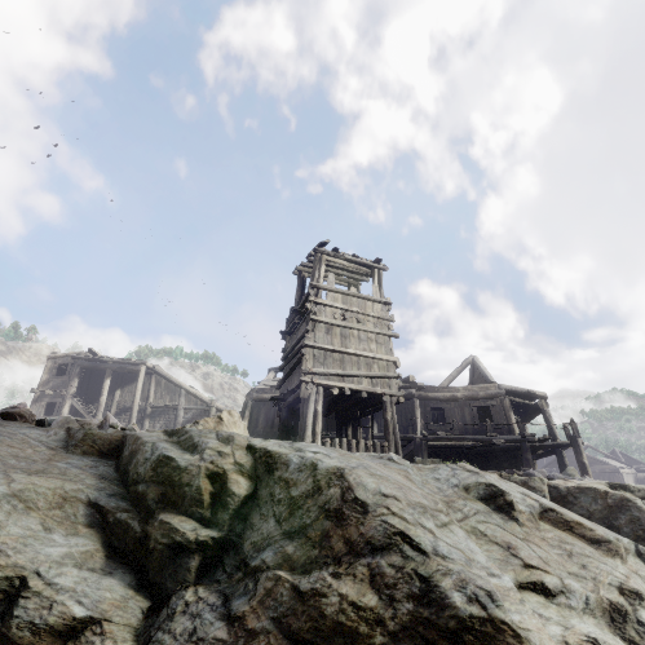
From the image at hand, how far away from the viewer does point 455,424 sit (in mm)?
19620

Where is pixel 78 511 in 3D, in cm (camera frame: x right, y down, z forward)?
(-288, 226, 485)

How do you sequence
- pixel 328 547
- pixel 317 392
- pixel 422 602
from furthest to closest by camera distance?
pixel 317 392, pixel 328 547, pixel 422 602

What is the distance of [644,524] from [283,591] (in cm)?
874

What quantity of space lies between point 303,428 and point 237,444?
26.1 feet

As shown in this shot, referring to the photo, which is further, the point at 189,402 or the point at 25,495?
the point at 189,402

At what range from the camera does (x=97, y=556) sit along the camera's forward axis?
444 centimetres

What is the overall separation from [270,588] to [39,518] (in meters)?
2.78

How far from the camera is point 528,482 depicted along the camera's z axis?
8840 millimetres

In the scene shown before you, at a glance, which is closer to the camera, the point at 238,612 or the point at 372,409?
the point at 238,612

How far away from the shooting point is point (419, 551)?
11.8 ft

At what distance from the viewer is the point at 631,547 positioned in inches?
260

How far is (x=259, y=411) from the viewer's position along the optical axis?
2402 cm

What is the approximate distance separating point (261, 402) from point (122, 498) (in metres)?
19.3

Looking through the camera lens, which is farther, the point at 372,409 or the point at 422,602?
the point at 372,409

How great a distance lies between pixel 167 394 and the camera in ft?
104

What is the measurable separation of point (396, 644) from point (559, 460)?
20.8 meters

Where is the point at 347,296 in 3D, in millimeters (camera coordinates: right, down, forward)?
(948, -898, 15848)

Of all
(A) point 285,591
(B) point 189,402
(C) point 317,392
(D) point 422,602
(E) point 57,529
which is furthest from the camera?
(B) point 189,402

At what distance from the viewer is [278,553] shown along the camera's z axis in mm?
4096

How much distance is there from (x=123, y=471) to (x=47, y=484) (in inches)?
36.0

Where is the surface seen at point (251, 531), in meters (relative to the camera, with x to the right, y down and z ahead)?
(-0.78, 2.34, 4.51)

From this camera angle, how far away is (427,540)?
3740 mm
